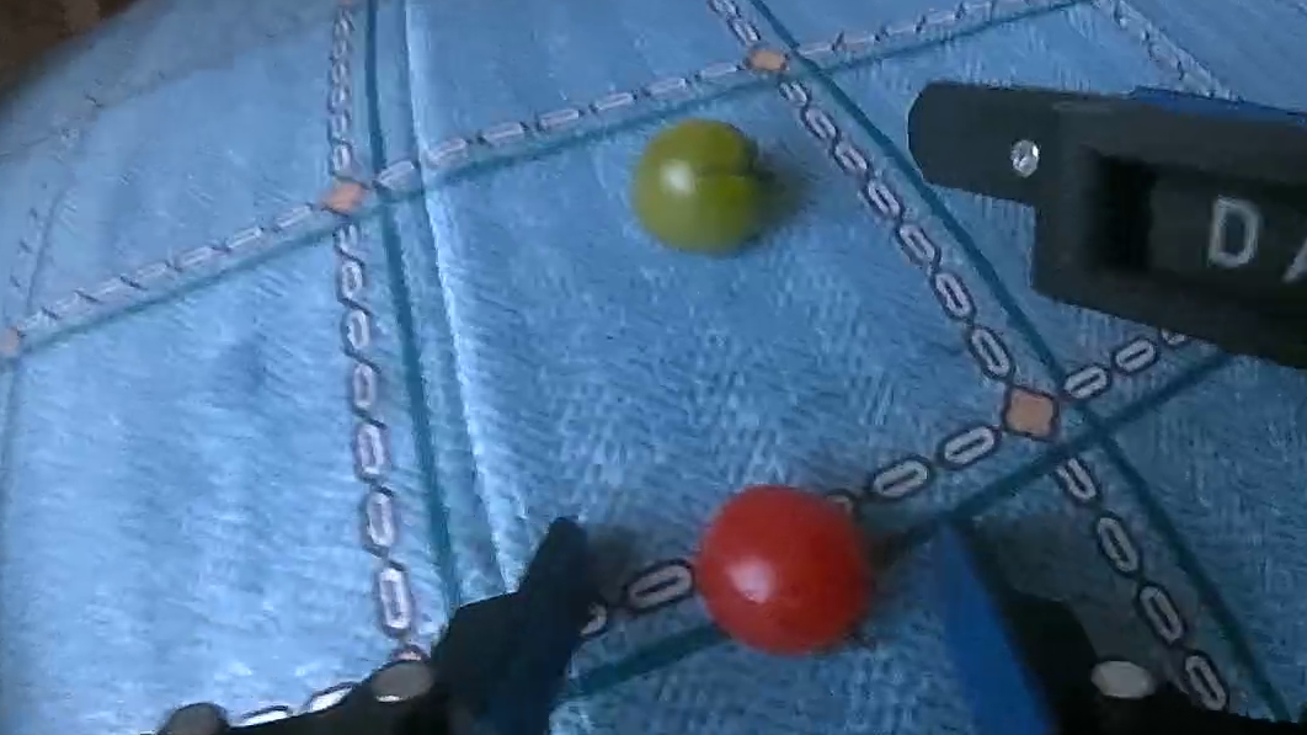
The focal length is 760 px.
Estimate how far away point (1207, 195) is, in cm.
6.3
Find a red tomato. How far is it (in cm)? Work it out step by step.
Position in the image: (782, 563)
Edges: (695, 570), (869, 570)
Size in the image = 869 - 695 = 174 px
Real size ≈ 2.7 cm
Distance from the camera = focal length × real size / size in the image = 760 × 2.7 / 174 = 11.8 cm
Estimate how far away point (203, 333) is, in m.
0.156
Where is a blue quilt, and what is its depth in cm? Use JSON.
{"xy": [235, 352], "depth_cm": 15.4}
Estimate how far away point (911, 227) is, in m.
0.181
